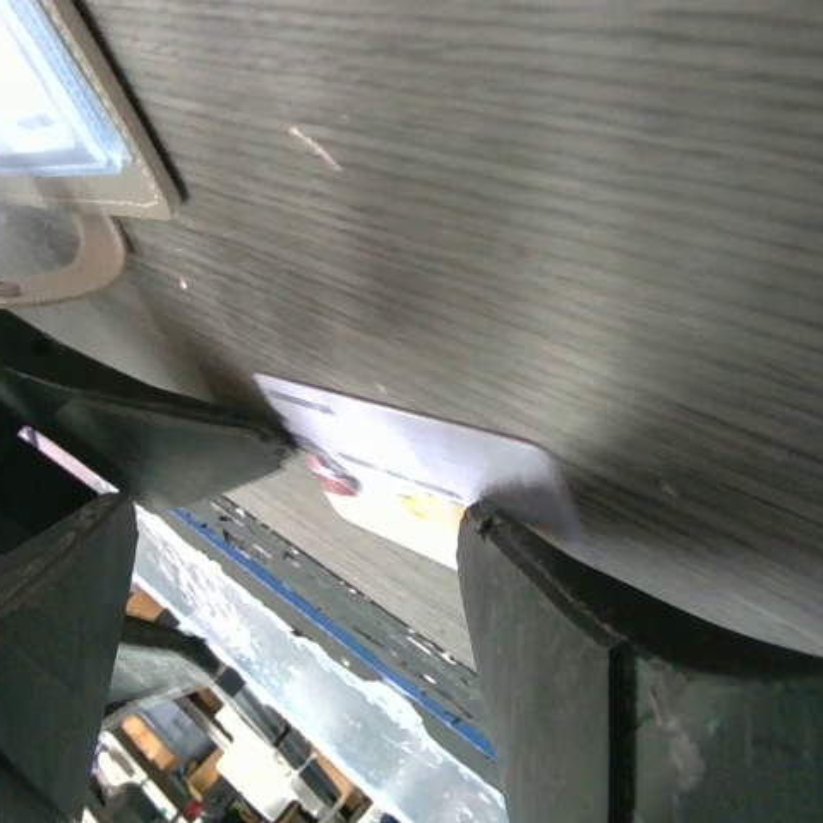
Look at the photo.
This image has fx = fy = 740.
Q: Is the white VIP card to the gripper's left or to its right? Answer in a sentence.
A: I'm going with right.
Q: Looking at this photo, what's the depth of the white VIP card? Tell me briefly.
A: 6 in or so.
